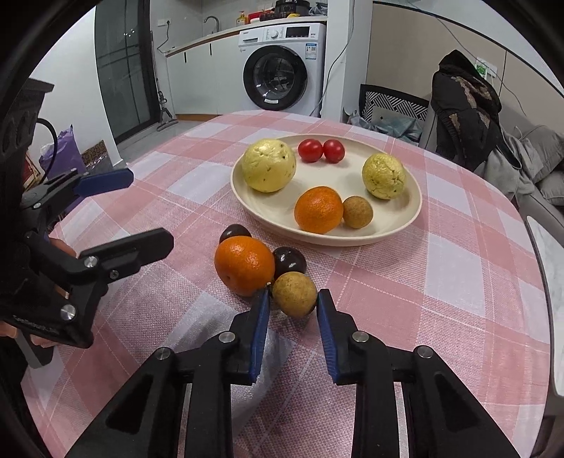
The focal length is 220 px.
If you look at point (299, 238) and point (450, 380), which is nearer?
point (450, 380)

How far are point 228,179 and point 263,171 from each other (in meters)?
0.08

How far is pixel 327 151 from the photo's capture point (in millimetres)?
257

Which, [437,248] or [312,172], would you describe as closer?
[437,248]

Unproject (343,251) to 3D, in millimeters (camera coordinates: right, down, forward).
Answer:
(44, 7, 175)

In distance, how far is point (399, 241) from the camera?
18.2 centimetres

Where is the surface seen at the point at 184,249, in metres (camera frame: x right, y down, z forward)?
(-0.094, 0.006, 0.174)

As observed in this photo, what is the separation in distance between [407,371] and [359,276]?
10.0 cm

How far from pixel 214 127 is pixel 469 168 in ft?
3.28

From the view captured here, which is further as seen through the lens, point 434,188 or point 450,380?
point 434,188

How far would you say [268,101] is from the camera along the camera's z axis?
4.194 feet

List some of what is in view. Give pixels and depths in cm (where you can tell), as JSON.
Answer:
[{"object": "brown longan", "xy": [294, 294], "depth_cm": 11.4}, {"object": "cream plate", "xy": [404, 223]}]

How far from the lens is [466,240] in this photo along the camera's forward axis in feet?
0.60

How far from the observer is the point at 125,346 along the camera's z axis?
11.1 centimetres

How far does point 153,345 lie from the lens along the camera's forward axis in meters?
0.12

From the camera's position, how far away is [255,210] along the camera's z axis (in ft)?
0.65

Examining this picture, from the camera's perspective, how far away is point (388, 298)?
0.475ft

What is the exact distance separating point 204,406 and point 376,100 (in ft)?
6.91
